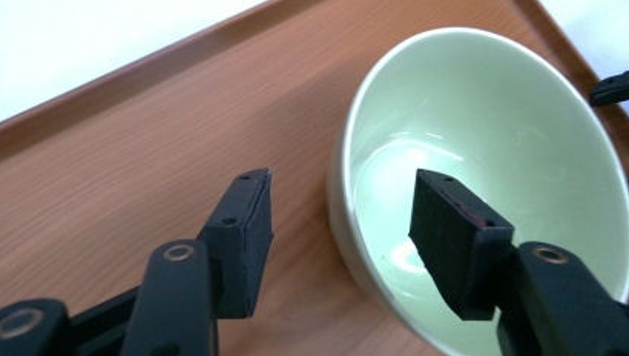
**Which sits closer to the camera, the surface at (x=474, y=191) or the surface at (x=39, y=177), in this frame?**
the surface at (x=39, y=177)

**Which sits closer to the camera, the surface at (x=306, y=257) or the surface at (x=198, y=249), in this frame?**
the surface at (x=198, y=249)

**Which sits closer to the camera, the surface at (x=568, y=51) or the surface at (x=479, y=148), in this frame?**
the surface at (x=479, y=148)

